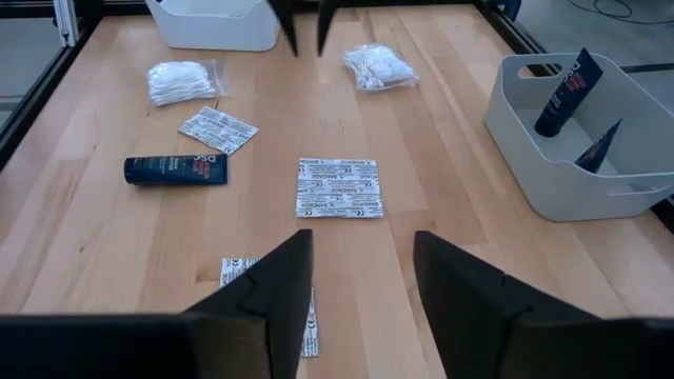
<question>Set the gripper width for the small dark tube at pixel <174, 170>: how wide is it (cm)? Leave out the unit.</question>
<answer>3.2</answer>
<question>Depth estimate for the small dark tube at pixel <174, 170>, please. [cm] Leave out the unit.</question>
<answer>36.6</answer>
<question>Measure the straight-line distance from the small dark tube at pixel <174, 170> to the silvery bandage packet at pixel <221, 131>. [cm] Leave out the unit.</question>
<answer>8.9</answer>
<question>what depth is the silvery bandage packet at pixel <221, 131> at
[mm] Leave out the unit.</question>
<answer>432</answer>
